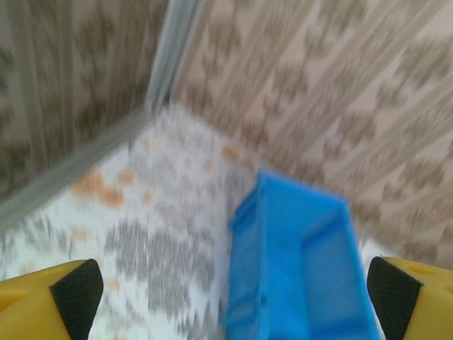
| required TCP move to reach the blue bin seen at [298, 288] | 10 cm right, 28 cm down, 23 cm forward. |
